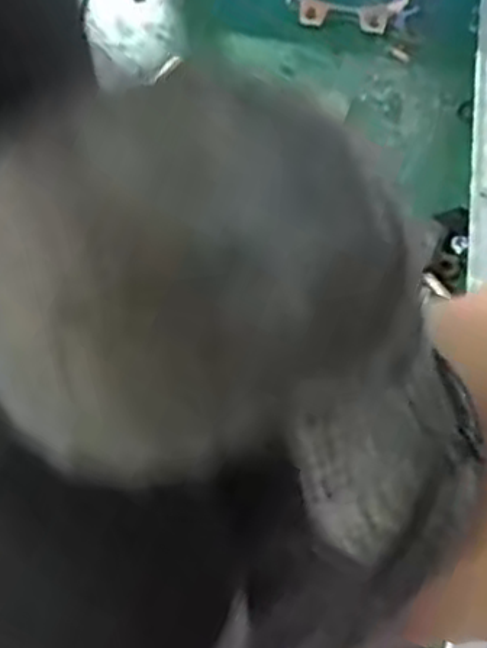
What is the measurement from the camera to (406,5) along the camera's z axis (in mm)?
637

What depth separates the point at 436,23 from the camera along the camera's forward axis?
647mm

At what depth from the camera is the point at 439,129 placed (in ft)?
1.937

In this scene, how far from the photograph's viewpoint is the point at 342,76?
2.010 feet

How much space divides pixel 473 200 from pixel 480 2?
20.0 centimetres

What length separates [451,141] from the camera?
1.915 ft

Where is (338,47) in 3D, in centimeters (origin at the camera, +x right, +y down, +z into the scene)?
(6.1, -17.8, 64.3)

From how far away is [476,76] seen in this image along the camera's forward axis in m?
0.623

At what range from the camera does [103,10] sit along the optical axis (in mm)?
632

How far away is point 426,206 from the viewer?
1.748ft

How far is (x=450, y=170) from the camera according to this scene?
560 mm

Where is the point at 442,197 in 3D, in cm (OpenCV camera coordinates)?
(10.9, -6.9, 54.5)

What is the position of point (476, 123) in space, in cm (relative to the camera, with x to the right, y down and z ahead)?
(13.8, -11.9, 59.2)
